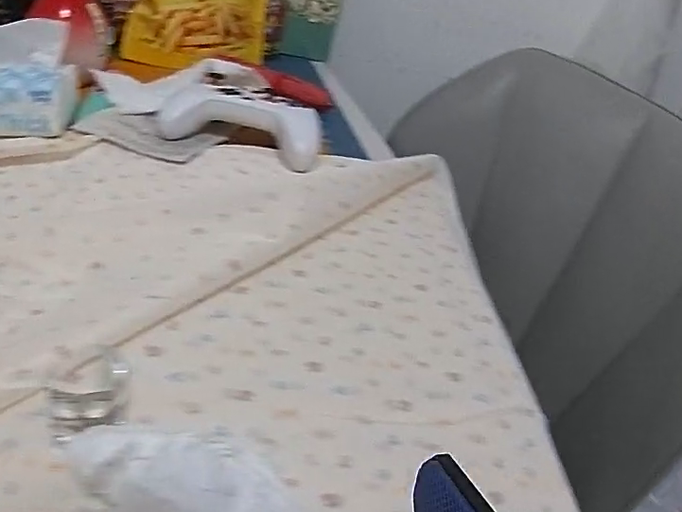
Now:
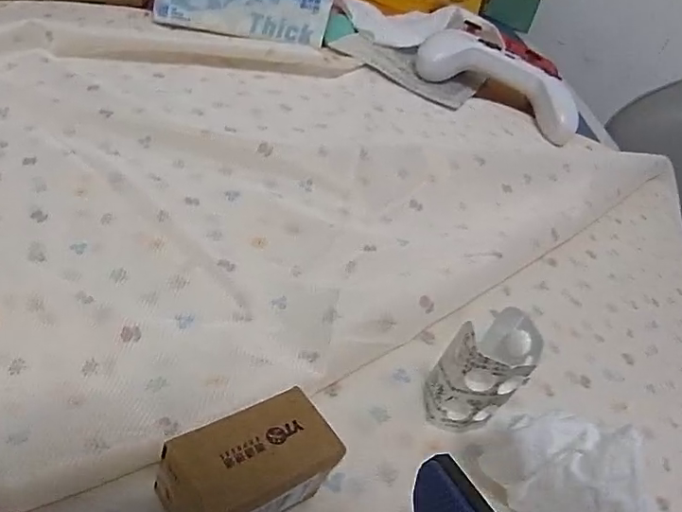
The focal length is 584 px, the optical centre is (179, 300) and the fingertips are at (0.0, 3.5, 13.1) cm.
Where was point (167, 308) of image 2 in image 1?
out of view
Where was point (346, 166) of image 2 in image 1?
[36, 243]
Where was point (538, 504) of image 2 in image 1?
[127, 509]
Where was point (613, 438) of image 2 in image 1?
[194, 445]
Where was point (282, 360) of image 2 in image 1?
out of view
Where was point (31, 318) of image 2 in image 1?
out of view
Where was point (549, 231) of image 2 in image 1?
[227, 263]
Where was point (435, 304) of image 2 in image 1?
[74, 350]
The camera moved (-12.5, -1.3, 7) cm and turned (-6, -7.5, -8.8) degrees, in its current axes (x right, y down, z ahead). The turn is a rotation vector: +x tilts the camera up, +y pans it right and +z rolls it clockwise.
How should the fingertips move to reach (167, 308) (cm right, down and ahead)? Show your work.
Match in image 1: out of view, so can't triangulate
Depth ≈ 22.5 cm
Right of the camera = (x - centre x) · depth / focal length = (167 - 179) · 22.5 / 584 = -0.5 cm
Down from the camera = (y - centre y) · depth / focal length = (308 - 300) · 22.5 / 584 = 0.3 cm
From the fingertips = (right, down, depth) - fingertips = (-0.5, 0.3, 22.5) - (0.0, 3.5, 13.1) = (-0.5, -3.2, 9.4) cm
Would closing now pinch that exact spot? no
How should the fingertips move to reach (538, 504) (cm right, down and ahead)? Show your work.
Match in image 1: (127, 509)
Lens distortion: too large to triangulate
Depth ≈ 16.3 cm
Right of the camera ≈ 12.3 cm
Down from the camera ≈ 7.0 cm
From the fingertips = (right, down, depth) - fingertips = (12.3, 7.0, 16.3) - (0.0, 3.5, 13.1) = (12.3, 3.5, 3.2) cm
Would closing now pinch that exact spot? no
